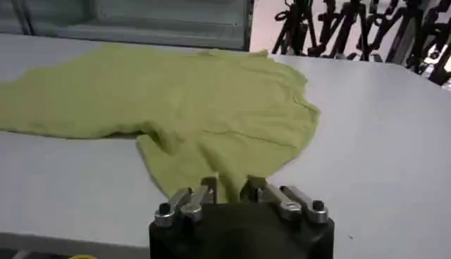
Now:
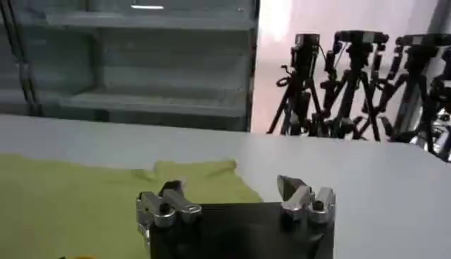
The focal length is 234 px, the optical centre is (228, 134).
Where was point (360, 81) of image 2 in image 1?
[358, 15]
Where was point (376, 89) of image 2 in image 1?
[373, 24]
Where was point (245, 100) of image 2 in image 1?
[243, 35]
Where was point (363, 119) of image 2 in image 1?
[357, 56]
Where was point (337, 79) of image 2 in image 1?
[336, 11]
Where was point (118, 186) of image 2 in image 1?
[142, 82]
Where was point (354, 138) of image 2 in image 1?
hidden
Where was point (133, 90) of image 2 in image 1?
[129, 23]
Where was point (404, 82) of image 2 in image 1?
[401, 16]
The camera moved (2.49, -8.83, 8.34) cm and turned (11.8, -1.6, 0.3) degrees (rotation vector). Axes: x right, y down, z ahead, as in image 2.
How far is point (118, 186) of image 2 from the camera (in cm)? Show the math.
Same point in image 1: (142, 82)
Lens distortion: small
Without the rotation = (142, 82) rotated by (-11.8, 1.6, -0.3) degrees = (151, 132)
Parallax in y = 132 - 186 = -54 px
Pixels from centre = 132 - 134 = -2 px
Depth = (focal length × move down - pixels from centre × move ahead) / parallax = (234 × (-8.83) - (-2) × 8.34) / (-54) = (-2066.22 - (-16.68)) / (-54) = -2049.54 / (-54) = 38.0 cm
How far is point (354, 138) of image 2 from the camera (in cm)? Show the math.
Same point in image 1: hidden, so can't triangulate
Estimated depth ≈ 123.5 cm
